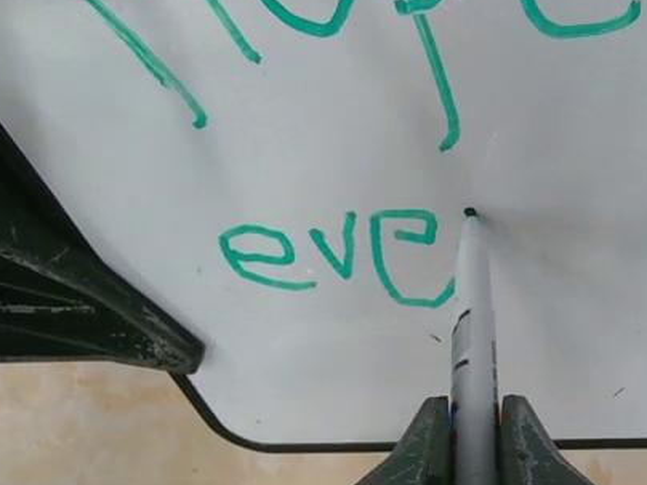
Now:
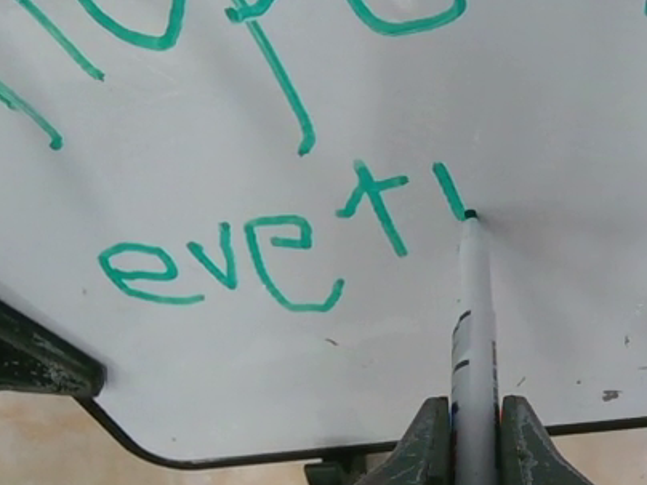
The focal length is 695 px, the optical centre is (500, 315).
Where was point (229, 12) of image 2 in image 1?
[398, 3]
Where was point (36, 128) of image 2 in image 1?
[183, 106]
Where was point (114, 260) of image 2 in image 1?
[234, 241]
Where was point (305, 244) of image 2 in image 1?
[427, 239]
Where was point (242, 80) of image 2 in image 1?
[398, 73]
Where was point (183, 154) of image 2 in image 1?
[324, 142]
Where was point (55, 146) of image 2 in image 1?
[198, 125]
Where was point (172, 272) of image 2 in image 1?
[289, 257]
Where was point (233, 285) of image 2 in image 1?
[347, 275]
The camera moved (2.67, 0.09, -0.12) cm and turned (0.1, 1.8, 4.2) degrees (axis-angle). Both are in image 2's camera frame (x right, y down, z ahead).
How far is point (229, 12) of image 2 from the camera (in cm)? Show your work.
In image 1: (398, 3)
Lens distortion: small
Corrected for the turn = (398, 3) rotated by (-0.1, -1.8, -4.2) degrees = (353, 12)
Parallax in x = 353 - 229 = 124 px
Pixels from centre = 353 - 500 = -147 px
Depth = (focal length × move right - pixels from centre × move ahead) / parallax = (695 × 2.67 - (-147) × (-0.12)) / 124 = (1855.65 - 17.64) / 124 = 1838.01 / 124 = 14.8 cm
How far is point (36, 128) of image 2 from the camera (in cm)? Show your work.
In image 1: (183, 106)
Lens distortion: too large to triangulate
Depth by eye ≈ 16.6 cm
